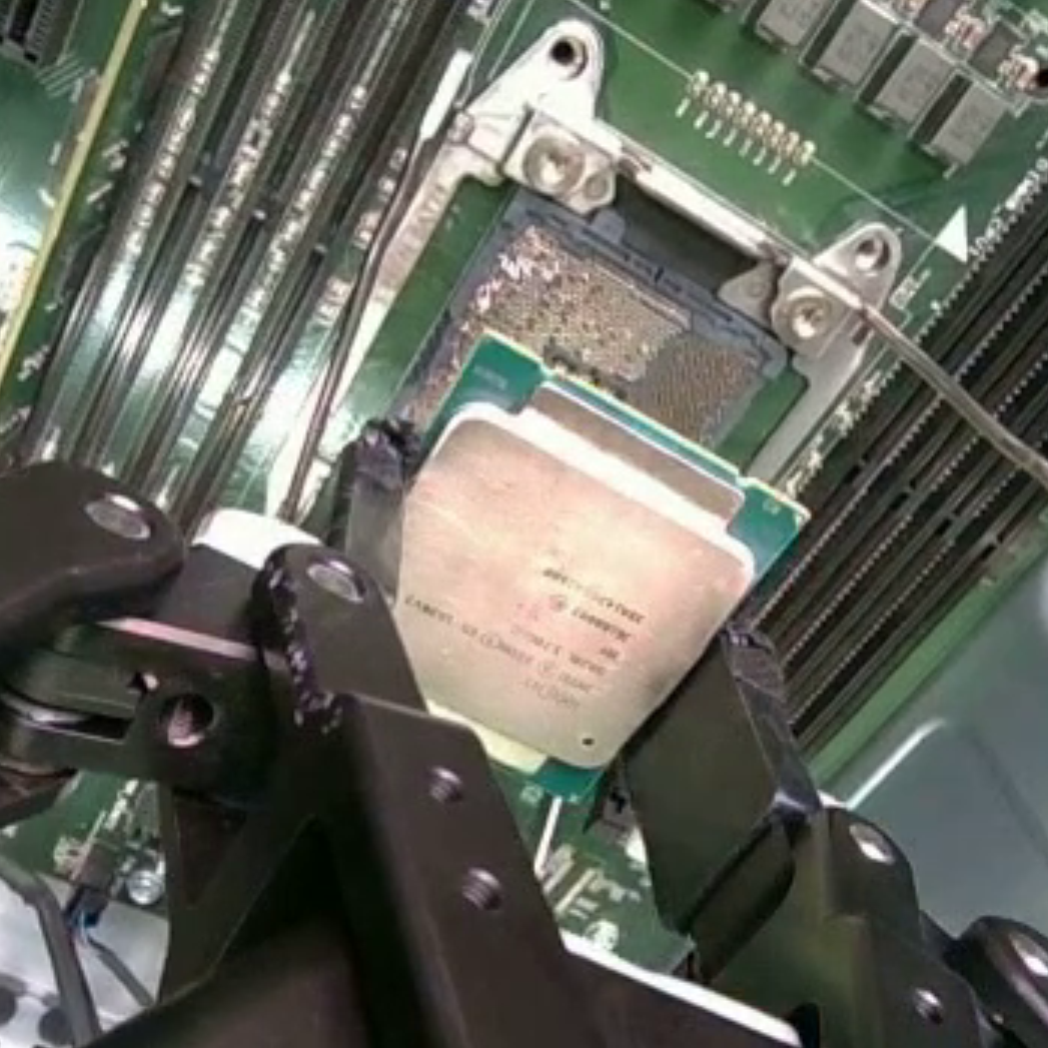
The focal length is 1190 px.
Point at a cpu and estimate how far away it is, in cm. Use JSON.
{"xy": [587, 554], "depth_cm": 14.4}
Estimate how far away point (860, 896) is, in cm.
11.2
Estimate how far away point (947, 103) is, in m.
0.169
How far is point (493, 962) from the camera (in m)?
0.074
